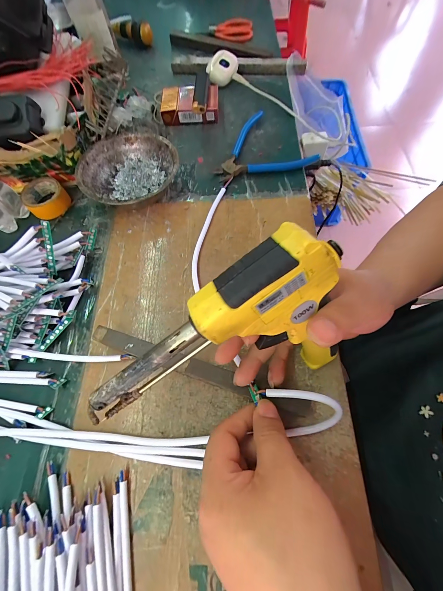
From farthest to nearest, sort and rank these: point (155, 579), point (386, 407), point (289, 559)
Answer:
point (386, 407) > point (155, 579) > point (289, 559)

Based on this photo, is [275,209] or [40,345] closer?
[40,345]

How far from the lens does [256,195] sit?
1.120 feet

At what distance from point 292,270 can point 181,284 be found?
178 millimetres

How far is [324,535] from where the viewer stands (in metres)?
0.122

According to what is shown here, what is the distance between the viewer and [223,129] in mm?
406

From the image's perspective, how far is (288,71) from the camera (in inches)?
17.50

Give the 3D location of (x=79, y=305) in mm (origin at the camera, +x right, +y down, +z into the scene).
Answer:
(-165, 11, 293)

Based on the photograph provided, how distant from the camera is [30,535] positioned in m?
0.193

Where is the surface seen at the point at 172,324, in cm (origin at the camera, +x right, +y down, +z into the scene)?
(-5.3, 3.1, 27.4)

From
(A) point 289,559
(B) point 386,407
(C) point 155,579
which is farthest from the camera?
(B) point 386,407

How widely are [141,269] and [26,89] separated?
281 millimetres

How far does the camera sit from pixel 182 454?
0.223 meters

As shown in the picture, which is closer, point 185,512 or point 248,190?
point 185,512

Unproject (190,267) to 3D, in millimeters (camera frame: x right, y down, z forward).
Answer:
(-37, -33, 302)

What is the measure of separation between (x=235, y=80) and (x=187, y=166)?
0.207 meters

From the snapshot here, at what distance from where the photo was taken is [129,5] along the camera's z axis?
0.696 meters

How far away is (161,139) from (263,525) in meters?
0.401

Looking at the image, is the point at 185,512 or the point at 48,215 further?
the point at 48,215

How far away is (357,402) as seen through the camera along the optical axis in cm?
28.1

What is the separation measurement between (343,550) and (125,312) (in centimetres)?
25.5

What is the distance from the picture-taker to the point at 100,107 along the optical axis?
0.409 metres

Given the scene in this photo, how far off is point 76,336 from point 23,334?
0.052 metres
